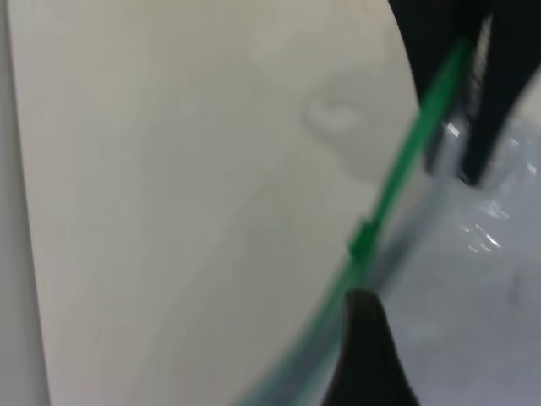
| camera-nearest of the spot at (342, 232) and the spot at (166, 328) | the spot at (342, 232) |
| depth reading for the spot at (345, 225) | 31.4 cm |
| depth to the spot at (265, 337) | 33.6 cm |
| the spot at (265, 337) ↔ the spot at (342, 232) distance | 8.7 cm |
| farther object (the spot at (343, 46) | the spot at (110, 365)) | the spot at (110, 365) |
